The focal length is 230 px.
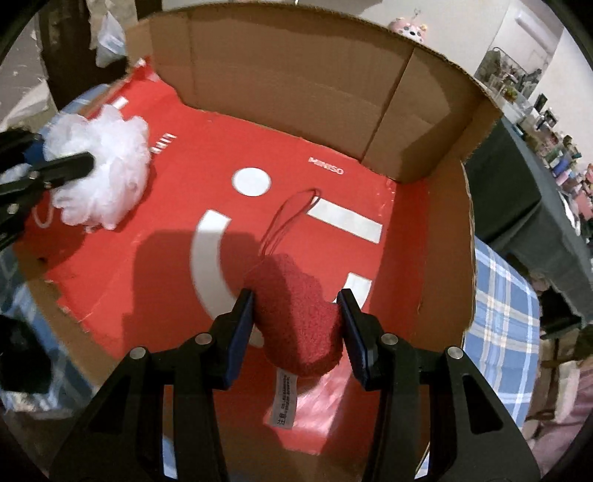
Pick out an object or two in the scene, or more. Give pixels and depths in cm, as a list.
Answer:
- red sponge (300,315): 9.9 cm

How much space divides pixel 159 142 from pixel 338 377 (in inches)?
10.75

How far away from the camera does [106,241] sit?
0.476 feet

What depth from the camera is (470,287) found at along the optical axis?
0.090 m

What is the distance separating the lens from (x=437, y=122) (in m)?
0.149

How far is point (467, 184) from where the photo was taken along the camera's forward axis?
127 mm

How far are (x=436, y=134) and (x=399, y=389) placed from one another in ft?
0.641

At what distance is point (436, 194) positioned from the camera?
0.548 ft

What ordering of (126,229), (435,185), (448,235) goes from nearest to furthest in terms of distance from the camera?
(448,235), (126,229), (435,185)

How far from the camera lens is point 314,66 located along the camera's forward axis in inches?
6.11

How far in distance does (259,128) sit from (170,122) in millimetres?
112

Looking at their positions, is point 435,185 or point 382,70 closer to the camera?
point 382,70

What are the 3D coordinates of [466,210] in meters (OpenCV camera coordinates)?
(0.112, -0.017, 0.117)

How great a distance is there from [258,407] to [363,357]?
9.1 cm

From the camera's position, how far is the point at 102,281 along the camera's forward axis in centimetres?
12.9

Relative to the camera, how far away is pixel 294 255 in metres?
0.168

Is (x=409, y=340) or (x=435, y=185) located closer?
(x=409, y=340)

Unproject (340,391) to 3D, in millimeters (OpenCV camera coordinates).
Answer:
(30, 103, 125)
